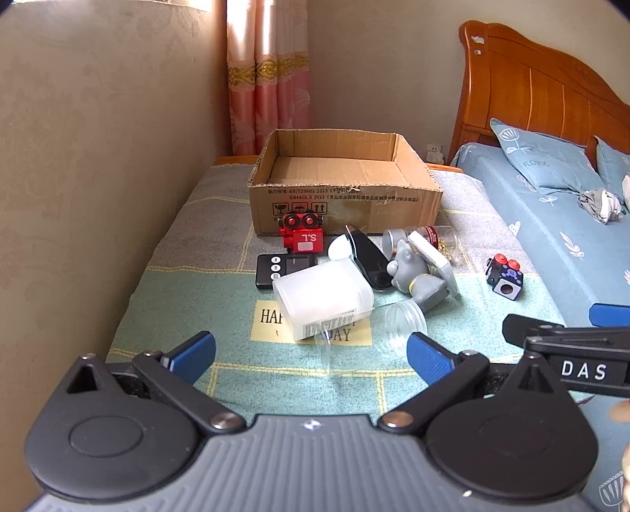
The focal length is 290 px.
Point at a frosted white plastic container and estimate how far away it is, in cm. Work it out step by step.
Position in the image: (331, 292)
Edges: (314, 266), (335, 328)
Apparent span = sqrt((335 - 314)**2 + (328 - 266)**2) = 65 px
Physical span ~ 6.5 cm
Depth = focal length * physical span / apparent span = 290 * 6.5 / 65 = 29.0 cm
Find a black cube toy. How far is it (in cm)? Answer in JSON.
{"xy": [504, 274], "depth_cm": 31.3}
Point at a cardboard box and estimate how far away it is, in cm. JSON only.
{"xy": [305, 177], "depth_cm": 49.5}
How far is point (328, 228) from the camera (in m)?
0.391
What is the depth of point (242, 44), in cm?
51.4
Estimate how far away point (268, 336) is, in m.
0.286
